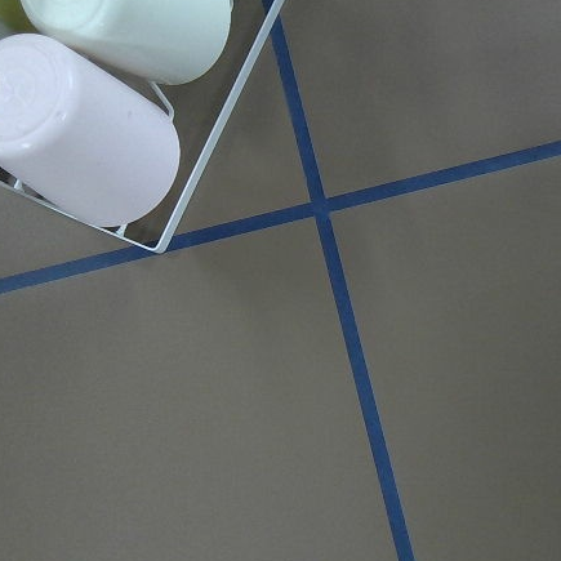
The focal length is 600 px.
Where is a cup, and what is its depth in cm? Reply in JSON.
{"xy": [49, 115], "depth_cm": 25.1}
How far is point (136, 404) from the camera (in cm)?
39.9
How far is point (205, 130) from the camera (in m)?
0.416
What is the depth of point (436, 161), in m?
0.411
